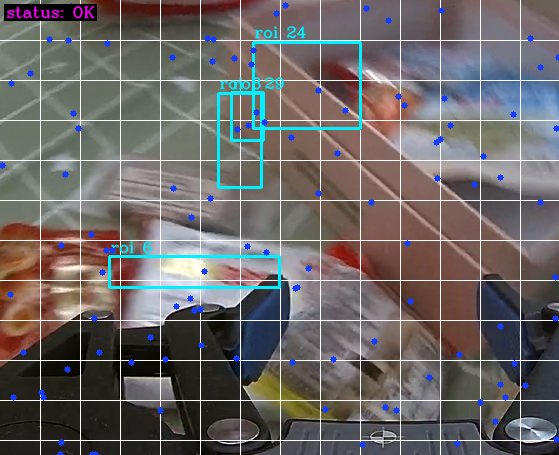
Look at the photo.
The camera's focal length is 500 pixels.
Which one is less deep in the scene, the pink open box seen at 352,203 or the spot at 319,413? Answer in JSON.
{"estimate": "spot at 319,413"}
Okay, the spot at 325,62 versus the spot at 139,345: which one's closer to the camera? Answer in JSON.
{"estimate": "spot at 139,345"}
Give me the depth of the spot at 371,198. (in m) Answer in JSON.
{"estimate_m": 0.205}
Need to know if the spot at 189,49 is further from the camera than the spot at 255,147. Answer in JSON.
{"estimate": true}
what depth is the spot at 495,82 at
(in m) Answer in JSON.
{"estimate_m": 0.281}
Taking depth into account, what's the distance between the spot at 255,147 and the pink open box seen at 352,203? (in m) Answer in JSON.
{"estimate_m": 0.080}
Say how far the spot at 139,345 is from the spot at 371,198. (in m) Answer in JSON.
{"estimate_m": 0.133}
